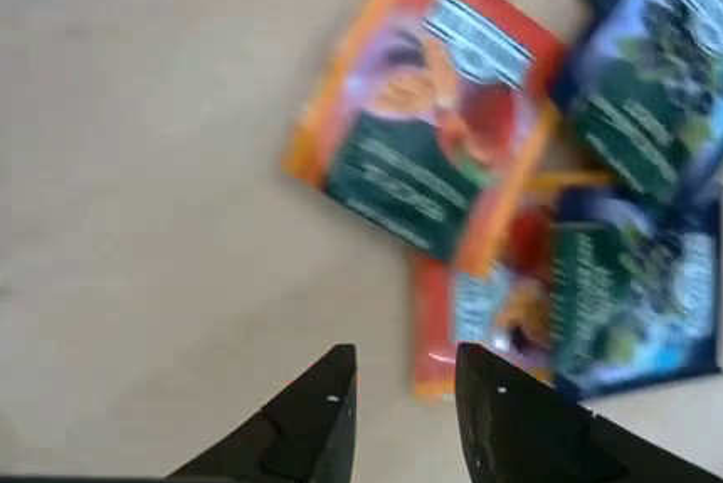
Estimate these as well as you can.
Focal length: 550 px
Q1. Estimate how far the dark blackcurrant sachet near (676, 74) sits to the left or right of the gripper tips. In mm, please. Answer in JSON. Positive means left.
A1. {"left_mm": -91}

Q2. Camera distance of the dark blackcurrant sachet near (676, 74) in mm? Answer in JSON.
A2. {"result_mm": 162}

